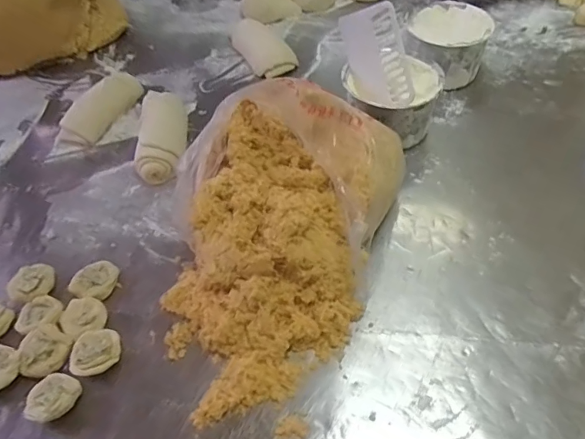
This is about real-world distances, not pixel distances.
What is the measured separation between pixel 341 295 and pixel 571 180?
15.97 inches

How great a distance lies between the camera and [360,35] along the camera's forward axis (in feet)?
2.23

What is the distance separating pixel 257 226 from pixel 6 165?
476 mm

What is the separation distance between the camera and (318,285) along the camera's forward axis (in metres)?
0.51

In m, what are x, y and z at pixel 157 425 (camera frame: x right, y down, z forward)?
(-0.138, 0.215, 0.474)

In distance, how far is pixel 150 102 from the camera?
0.77 m

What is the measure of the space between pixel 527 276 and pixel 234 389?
1.241 ft

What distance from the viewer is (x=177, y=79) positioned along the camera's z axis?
878 millimetres

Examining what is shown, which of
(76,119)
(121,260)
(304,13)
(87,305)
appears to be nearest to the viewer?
(87,305)

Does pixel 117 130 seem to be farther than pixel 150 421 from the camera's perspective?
Yes

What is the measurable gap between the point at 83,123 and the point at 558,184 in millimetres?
737

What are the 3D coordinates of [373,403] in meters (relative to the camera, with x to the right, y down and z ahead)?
(0.087, 0.197, 0.465)

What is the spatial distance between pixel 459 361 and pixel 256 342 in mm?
229

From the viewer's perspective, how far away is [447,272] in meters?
0.56

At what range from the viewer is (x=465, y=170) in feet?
2.21

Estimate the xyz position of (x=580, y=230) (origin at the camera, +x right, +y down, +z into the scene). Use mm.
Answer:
(393, 16, 580)

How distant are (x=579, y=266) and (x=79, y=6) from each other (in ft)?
3.09

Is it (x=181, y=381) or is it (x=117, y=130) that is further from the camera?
(x=117, y=130)

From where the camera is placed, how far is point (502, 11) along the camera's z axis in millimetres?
959

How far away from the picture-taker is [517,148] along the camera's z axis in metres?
0.70

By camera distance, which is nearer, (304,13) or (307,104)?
(307,104)

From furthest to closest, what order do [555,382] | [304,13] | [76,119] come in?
[304,13] > [76,119] > [555,382]

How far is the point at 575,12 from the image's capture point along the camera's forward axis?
0.91 meters
